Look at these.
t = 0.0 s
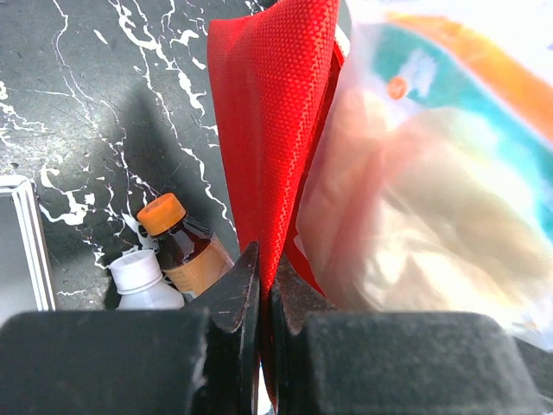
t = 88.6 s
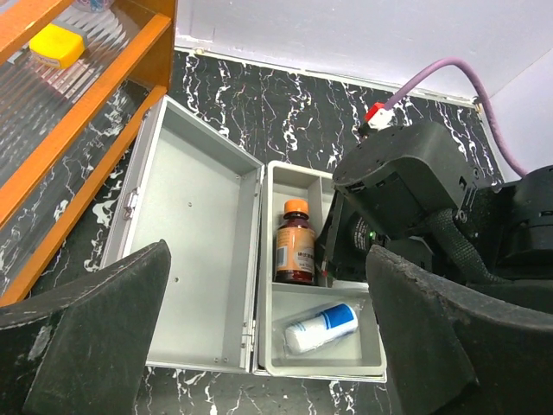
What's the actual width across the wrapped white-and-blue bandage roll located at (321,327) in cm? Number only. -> 3.0
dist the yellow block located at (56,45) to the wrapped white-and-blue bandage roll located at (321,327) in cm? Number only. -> 41.6
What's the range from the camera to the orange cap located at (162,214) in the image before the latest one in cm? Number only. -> 21.8
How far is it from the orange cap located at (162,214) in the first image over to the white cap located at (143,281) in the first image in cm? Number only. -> 4.3
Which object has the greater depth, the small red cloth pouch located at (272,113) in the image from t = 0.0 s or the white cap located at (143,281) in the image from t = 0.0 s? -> white cap
